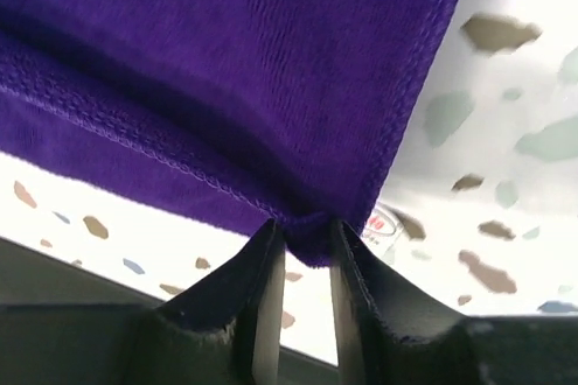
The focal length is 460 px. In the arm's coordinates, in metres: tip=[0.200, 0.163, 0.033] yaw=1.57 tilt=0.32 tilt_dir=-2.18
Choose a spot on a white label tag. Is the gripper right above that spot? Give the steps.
White label tag: pixel (383, 230)
Going straight down, the gripper lands at: (308, 223)
Offset right in the picture ≈ 0.023 m
Offset up in the picture ≈ -0.025 m
Picture right, in the arm's axes = (cos(yaw), sin(yaw)) = (cos(1.57), sin(1.57)) = (0.001, 1.000)
Picture up, in the arm's axes = (-sin(yaw), cos(yaw)) = (-1.000, 0.001)
Move = offset right × picture right + offset up × picture up = 0.023 × (0.001, 1.000) + (-0.025) × (-1.000, 0.001) = (0.025, 0.023) m
Target = tip + move = (0.200, 0.163) + (0.025, 0.023) = (0.225, 0.186) m
Distance to move = √(0.025² + 0.023²) = 0.034 m
Lined up (within 0.02 m)? 0.034 ≥ 0.02, so no
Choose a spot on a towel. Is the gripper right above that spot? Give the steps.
Towel: pixel (206, 53)
Going straight down, the gripper lands at: (308, 223)
Offset right in the picture ≈ -0.038 m
Offset up in the picture ≈ 0.048 m
Picture right, in the arm's axes = (cos(yaw), sin(yaw)) = (cos(1.57), sin(1.57)) = (0.001, 1.000)
Picture up, in the arm's axes = (-sin(yaw), cos(yaw)) = (-1.000, 0.001)
Move = offset right × picture right + offset up × picture up = -0.038 × (0.001, 1.000) + 0.048 × (-1.000, 0.001) = (-0.048, -0.038) m
Target = tip + move = (0.200, 0.163) + (-0.048, -0.038) = (0.152, 0.125) m
Distance to move = √((-0.048)² + (-0.038)²) = 0.061 m
Lined up (within 0.02 m)? 0.061 ≥ 0.02, so no
